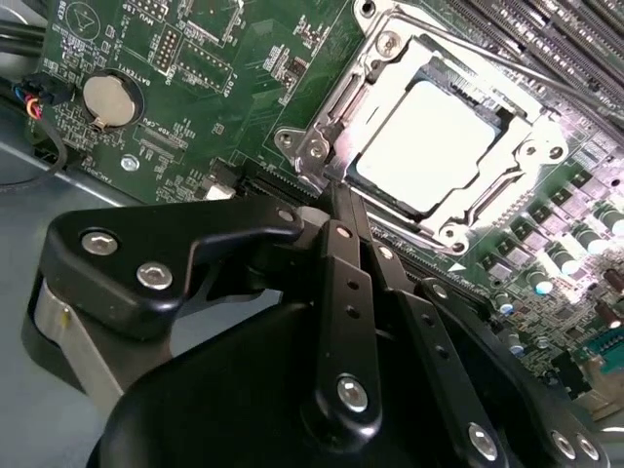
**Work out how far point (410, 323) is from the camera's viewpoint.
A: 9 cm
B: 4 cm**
A

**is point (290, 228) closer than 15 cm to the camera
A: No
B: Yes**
B

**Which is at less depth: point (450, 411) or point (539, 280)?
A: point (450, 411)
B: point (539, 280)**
A

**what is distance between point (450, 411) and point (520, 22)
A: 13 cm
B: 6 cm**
A

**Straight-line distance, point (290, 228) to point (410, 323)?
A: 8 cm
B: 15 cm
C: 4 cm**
C

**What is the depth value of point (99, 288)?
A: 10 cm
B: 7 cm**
B

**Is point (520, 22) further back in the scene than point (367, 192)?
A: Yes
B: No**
B

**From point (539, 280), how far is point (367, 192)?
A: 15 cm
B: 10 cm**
B

